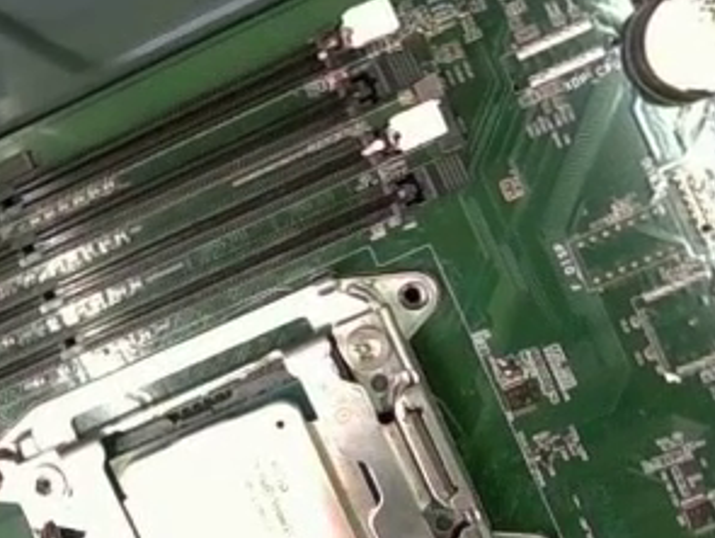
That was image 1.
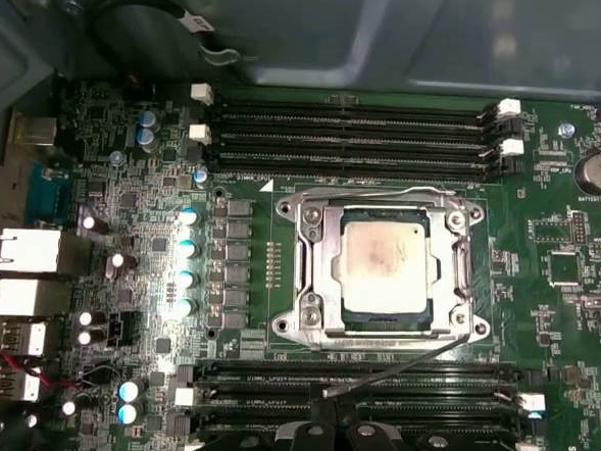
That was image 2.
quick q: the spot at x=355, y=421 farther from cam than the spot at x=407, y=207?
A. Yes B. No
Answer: B
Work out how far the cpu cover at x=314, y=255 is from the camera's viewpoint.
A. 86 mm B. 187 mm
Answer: B
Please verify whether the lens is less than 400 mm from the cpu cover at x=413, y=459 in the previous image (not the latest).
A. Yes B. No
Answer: A
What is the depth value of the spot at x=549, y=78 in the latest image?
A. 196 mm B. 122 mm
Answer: A
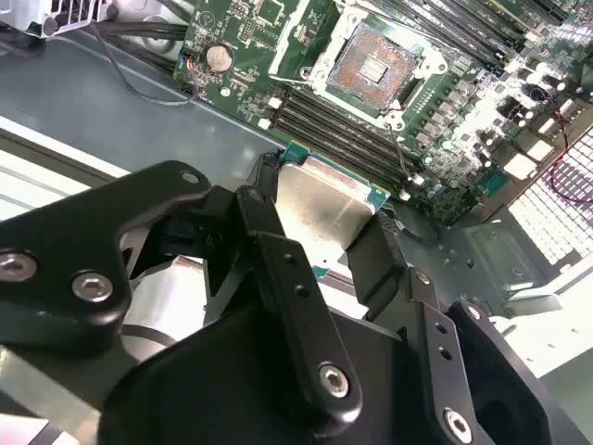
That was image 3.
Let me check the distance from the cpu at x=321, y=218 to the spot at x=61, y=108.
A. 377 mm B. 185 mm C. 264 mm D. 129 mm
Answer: B
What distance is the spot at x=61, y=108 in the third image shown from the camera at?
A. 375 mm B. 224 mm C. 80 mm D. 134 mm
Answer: B
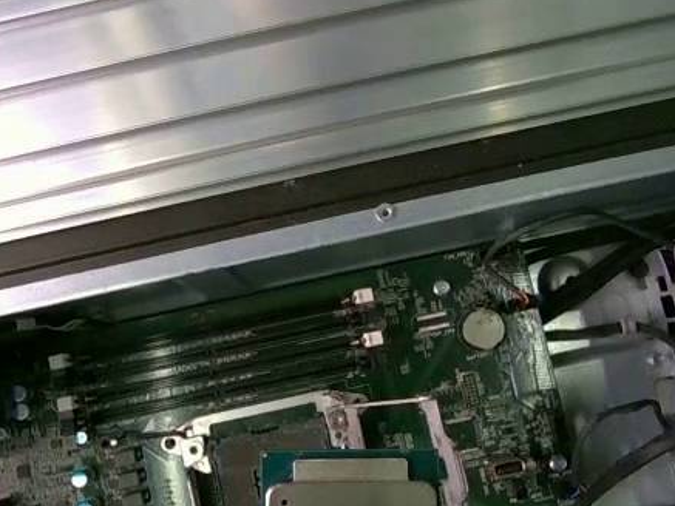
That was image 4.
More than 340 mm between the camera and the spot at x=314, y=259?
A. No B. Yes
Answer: A
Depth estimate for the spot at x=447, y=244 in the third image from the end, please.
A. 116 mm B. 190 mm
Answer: B
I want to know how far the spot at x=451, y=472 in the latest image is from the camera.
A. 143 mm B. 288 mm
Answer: B
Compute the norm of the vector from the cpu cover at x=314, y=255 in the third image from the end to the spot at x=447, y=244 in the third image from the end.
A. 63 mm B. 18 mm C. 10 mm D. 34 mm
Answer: A
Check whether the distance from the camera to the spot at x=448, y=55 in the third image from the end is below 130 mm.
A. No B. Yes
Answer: A
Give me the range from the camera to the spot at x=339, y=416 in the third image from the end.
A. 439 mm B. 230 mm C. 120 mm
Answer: C
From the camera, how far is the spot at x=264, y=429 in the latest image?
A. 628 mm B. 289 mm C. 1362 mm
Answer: B
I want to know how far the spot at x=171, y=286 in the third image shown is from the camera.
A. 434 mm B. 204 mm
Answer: A
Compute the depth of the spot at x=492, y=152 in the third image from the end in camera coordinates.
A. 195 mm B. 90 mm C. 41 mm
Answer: A
